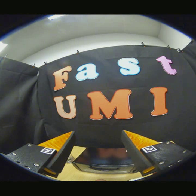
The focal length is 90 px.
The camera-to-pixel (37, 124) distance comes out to 97 cm.
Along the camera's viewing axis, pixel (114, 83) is 80 cm out.
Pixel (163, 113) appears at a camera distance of 65 cm.
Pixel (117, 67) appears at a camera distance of 81 cm.
